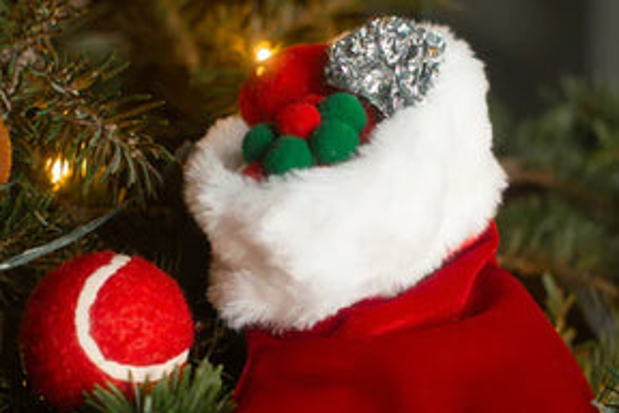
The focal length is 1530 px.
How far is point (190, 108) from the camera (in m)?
0.556
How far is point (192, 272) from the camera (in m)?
0.514
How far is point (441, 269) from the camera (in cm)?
48.6
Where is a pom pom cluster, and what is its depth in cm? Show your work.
Position in the image: (299, 115)
Opposite edges: (243, 155), (342, 91)
Size in the image = sqrt((342 - 243)^2 + (155 - 91)^2) = 118 px
Real size: about 3.7 cm
Distance from the camera = focal length * real size / size in the image = 1530 * 3.7 / 118 = 48.0 cm
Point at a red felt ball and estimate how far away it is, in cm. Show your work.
Position in the image: (104, 328)
Opposite edges: (22, 358), (183, 297)
Size in the image = sqrt((183 - 22)^2 + (358 - 297)^2) = 172 px
Real size: about 5.2 cm
Distance from the camera = focal length * real size / size in the image = 1530 * 5.2 / 172 = 46.3 cm
